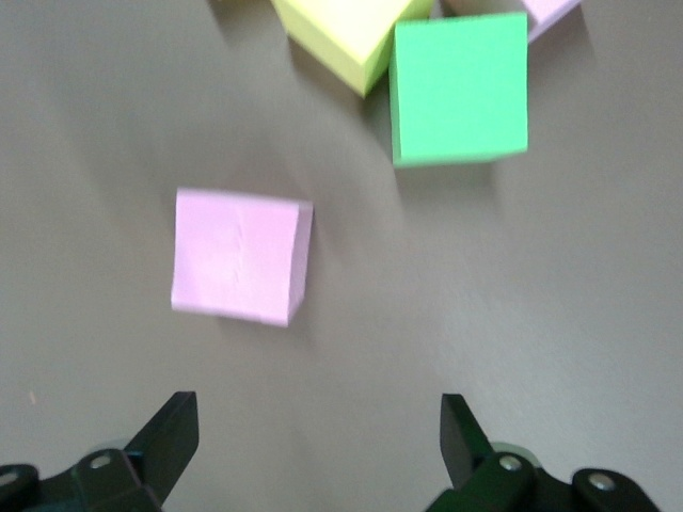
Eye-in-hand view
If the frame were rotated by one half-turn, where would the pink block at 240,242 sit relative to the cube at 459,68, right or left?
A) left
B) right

B

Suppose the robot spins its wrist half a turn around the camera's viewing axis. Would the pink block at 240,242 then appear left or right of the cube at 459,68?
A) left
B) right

B

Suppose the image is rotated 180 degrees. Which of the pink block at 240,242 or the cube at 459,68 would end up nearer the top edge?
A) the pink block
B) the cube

A

